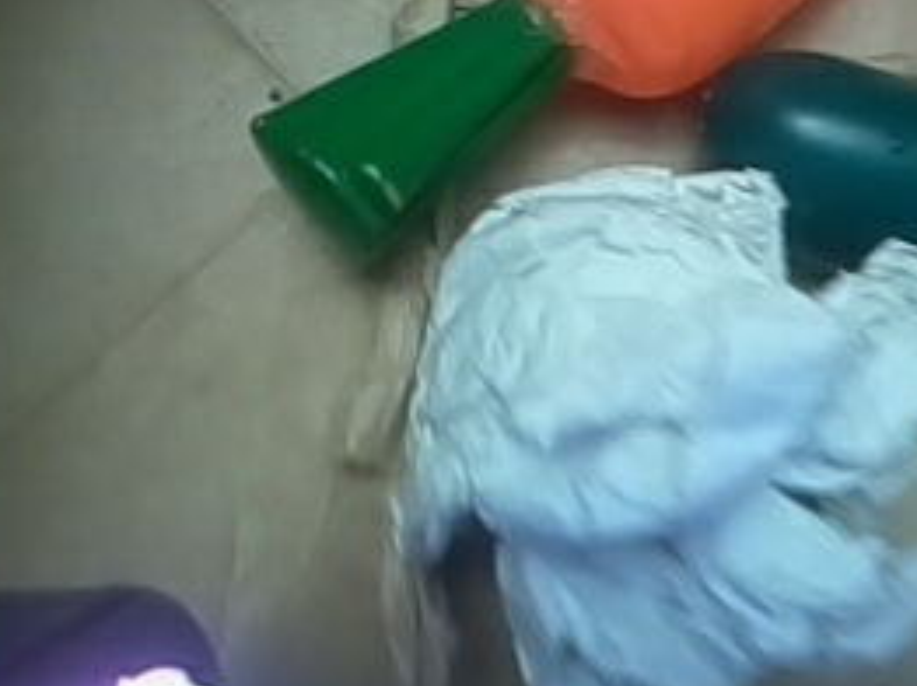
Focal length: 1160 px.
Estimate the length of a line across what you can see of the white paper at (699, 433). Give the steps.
Actual span ≈ 4.9 cm
Edge pixels: (519, 196), (873, 662)
Span in pixels = √((873 - 519)² + (662 - 196)²) = 585 px
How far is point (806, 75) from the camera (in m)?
0.125
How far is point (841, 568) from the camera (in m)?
0.089
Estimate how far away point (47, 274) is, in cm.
12.5
